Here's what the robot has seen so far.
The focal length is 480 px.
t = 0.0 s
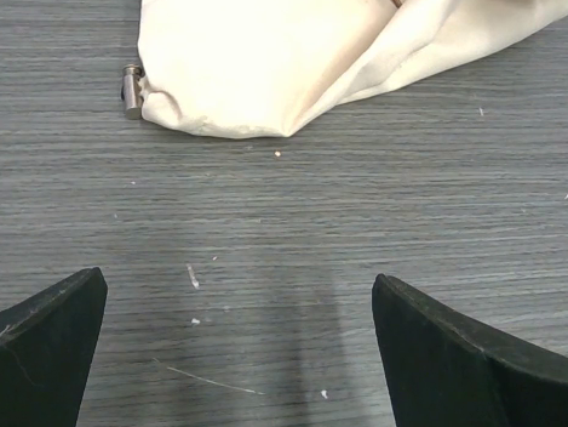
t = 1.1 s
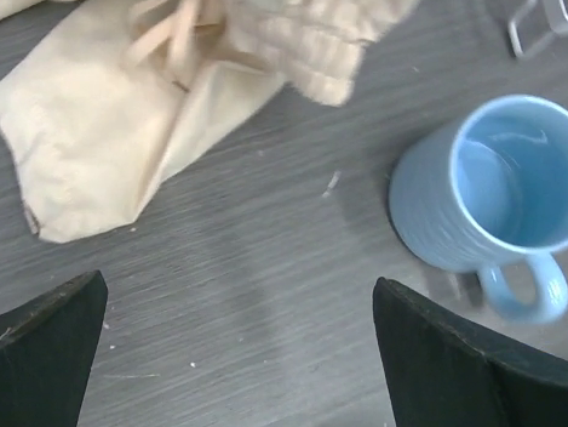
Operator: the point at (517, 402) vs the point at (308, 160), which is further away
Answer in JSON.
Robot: {"answer": "point at (308, 160)"}
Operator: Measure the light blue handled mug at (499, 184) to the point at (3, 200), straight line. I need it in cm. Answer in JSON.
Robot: {"answer_cm": 35.6}
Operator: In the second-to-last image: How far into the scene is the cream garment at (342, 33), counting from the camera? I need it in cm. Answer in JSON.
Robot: {"answer_cm": 22.4}
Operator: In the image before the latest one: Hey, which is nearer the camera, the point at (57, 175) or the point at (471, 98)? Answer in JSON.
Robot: {"answer": "point at (57, 175)"}
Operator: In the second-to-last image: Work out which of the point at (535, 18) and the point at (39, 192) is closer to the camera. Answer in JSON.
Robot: {"answer": "point at (39, 192)"}
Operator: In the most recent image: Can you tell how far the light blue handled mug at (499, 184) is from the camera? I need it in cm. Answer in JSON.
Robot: {"answer_cm": 35.8}
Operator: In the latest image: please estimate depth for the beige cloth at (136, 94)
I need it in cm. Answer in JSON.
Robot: {"answer_cm": 32.6}
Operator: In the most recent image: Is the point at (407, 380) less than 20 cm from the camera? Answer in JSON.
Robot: {"answer": true}
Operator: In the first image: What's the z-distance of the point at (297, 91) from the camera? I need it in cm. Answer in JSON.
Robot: {"answer_cm": 20.4}
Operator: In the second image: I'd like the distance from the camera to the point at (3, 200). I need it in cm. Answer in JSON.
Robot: {"answer_cm": 31.6}
